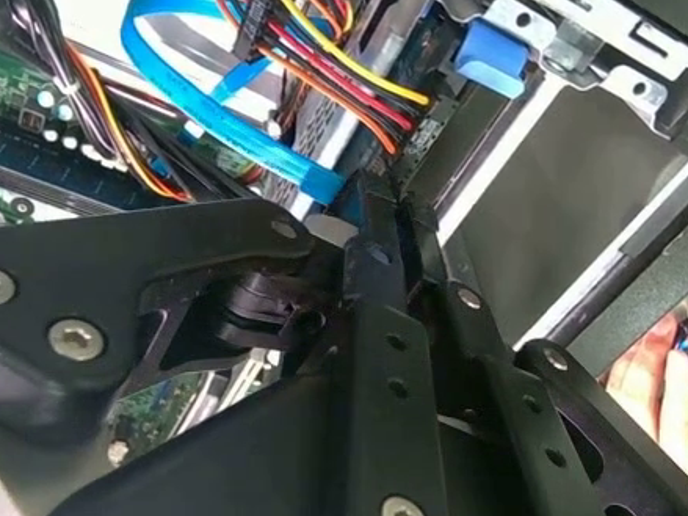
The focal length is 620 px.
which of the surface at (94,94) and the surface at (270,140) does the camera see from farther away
Seen from the camera, of the surface at (94,94) and the surface at (270,140) the further one is the surface at (94,94).
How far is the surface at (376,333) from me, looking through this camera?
The camera sees the surface at (376,333) at a depth of 9.0 centimeters.
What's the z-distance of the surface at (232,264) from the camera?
In this image, the depth of the surface at (232,264) is roughly 9.8 centimeters.
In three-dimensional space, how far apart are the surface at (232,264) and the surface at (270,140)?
The direct distance between the surface at (232,264) and the surface at (270,140) works out to 6.9 centimeters.
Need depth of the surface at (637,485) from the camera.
In this image, the depth of the surface at (637,485) is roughly 9.6 centimeters.
